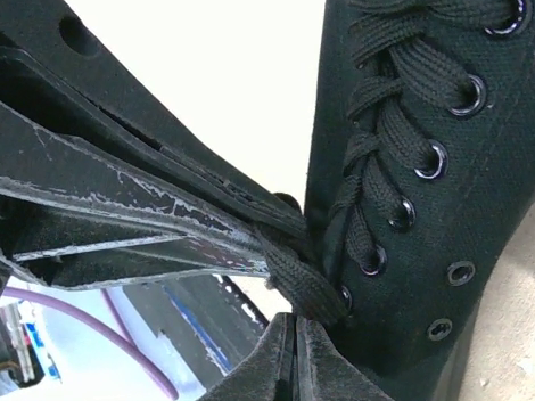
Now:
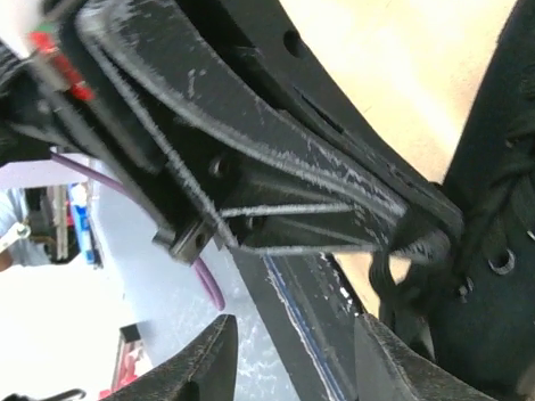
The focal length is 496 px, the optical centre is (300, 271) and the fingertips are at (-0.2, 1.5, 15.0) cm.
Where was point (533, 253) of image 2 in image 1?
[400, 245]
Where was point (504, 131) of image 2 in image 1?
[345, 111]
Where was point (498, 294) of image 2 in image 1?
[378, 298]
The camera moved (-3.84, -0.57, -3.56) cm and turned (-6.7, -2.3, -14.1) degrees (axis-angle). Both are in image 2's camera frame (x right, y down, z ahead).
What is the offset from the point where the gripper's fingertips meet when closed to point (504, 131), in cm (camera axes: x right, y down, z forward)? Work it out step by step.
In image 1: (345, 111)
Lens distortion: small
Without the rotation = (345, 111) rotated by (6.7, 2.3, 14.1) degrees = (414, 63)
Disparity in x = 414 - 504 = -90 px
Pixels from centre = 414 - 300 = 114 px
Depth = (focal length * move right - pixels from centre * move ahead) / disparity = (496 * (-3.84) - 114 * (-3.56)) / (-90) = (-1904.64 - (-405.84)) / (-90) = -1498.8 / (-90) = 16.7 cm
Right of the camera = (x - centre x) * depth / focal length = (504 - 300) * 16.7 / 496 = 6.9 cm
Down from the camera = (y - centre y) * depth / focal length = (131 - 271) * 16.7 / 496 = -4.7 cm
From the fingertips = (right, down, depth) - fingertips = (6.9, -4.7, 16.7) - (-0.2, 1.5, 15.0) = (7.1, -6.2, 1.7) cm
Between the fingers? no
